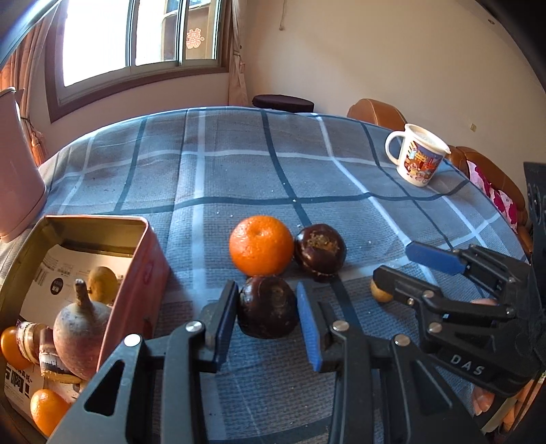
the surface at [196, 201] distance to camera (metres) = 0.202
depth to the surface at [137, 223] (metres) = 0.123
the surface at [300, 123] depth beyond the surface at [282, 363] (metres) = 0.212
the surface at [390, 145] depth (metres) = 0.329
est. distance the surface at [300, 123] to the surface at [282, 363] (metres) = 0.345
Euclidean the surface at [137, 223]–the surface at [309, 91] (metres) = 2.428
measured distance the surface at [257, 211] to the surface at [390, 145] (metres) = 0.317
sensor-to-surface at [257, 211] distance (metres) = 0.206
